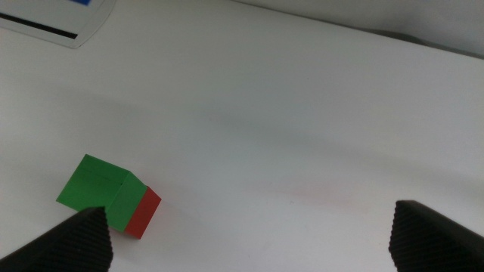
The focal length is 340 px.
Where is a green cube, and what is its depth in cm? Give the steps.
Location: (103, 185)
Endpoints: (72, 176), (136, 206)
Size in the image = sqrt((136 - 72)^2 + (206 - 176)^2) = 71 px
Physical size: about 6.8 cm
Depth = focal length * physical size / size in the image = 340 * 6.8 / 71 = 32.6 cm
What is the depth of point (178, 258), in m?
0.377
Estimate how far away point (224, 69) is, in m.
0.490
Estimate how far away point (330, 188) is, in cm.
39.9
